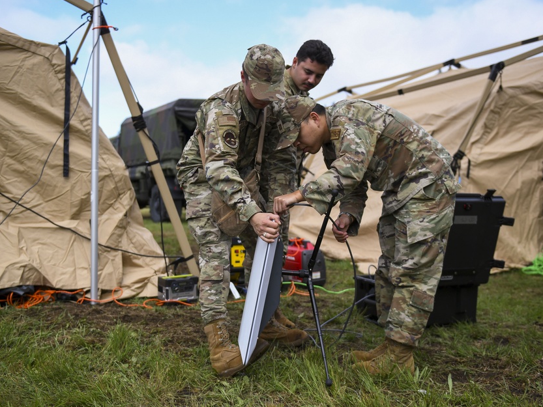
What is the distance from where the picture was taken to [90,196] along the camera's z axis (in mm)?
4107

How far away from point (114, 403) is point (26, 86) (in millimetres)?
3189

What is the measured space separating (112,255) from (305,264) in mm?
1869

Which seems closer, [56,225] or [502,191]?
[56,225]

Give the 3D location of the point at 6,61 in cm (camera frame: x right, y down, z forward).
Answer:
(-226, -121, 413)

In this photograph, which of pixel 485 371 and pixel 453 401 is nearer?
pixel 453 401

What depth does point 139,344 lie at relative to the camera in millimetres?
2869

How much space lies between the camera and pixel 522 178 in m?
5.88

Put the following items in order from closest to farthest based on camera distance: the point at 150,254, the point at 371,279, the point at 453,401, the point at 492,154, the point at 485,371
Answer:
the point at 453,401, the point at 485,371, the point at 371,279, the point at 150,254, the point at 492,154

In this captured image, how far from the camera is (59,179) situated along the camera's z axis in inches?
170

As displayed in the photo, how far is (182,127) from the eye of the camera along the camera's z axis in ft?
31.3

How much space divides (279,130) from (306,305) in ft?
5.96

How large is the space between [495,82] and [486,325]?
11.7 feet

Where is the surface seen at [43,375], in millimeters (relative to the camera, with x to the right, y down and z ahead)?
(-1097, 828, 2343)

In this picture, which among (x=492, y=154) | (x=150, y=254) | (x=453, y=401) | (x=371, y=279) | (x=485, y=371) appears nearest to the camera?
(x=453, y=401)

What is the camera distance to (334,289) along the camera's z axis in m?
4.83

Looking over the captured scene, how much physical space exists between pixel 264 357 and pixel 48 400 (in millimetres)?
1091

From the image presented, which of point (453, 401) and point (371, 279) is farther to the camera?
point (371, 279)

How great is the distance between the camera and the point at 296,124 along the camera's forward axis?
2493 mm

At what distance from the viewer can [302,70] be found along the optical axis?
11.6 feet

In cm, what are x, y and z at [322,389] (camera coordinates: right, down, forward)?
(23, 86, 222)

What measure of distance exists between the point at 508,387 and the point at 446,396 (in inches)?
17.7

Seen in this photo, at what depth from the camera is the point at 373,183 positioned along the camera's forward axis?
2804 millimetres
